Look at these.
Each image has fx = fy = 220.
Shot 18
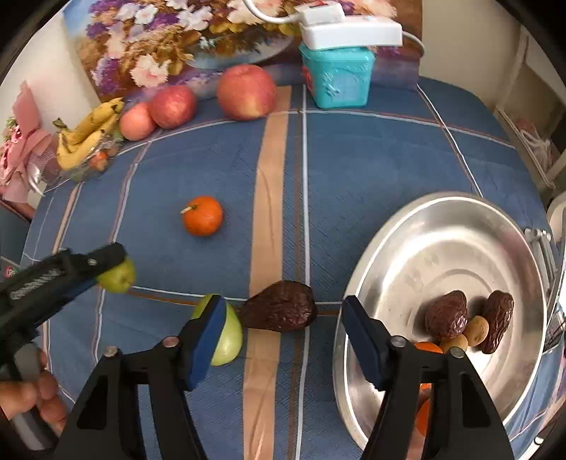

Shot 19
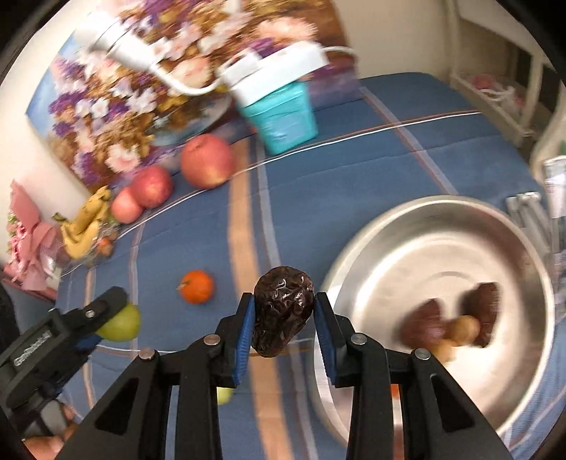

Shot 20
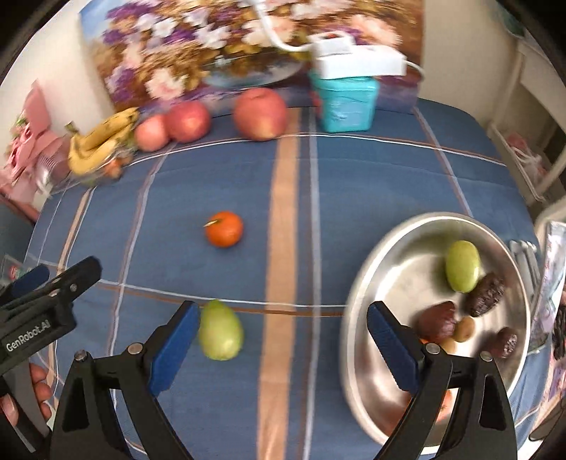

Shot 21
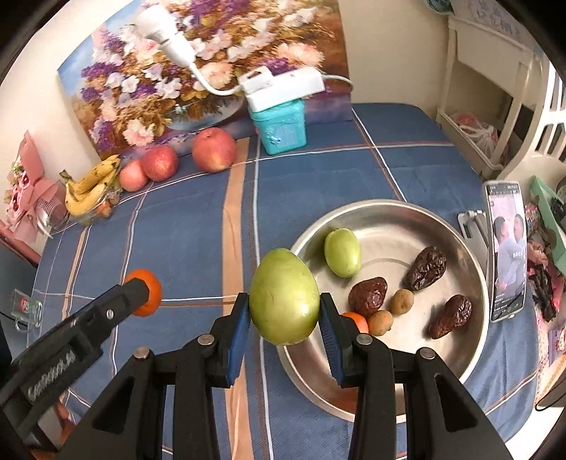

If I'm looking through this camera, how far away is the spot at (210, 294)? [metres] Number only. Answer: 0.252
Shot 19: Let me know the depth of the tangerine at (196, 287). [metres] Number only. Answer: 0.213
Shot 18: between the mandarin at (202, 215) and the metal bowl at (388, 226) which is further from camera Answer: mandarin
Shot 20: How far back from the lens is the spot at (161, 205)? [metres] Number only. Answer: 0.265
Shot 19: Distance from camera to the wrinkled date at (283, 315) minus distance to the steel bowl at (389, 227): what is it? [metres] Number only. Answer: -0.053
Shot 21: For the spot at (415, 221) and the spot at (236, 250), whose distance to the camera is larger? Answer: spot at (236, 250)
